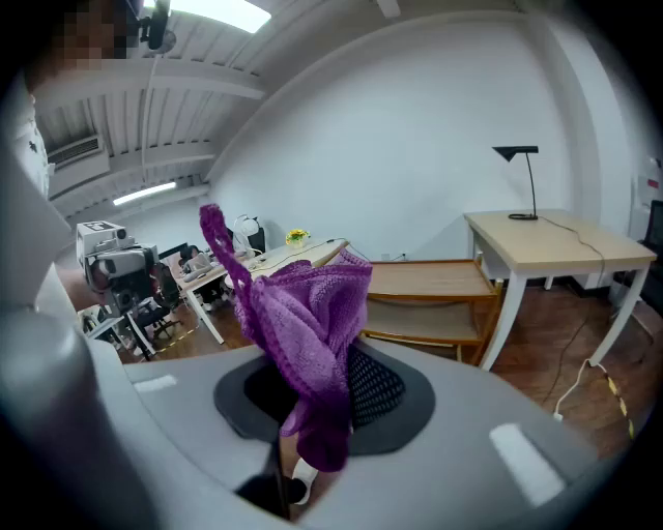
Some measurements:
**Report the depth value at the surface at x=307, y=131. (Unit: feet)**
It's roughly 4.4 ft from the lens.

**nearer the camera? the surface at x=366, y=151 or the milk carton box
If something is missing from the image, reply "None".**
None

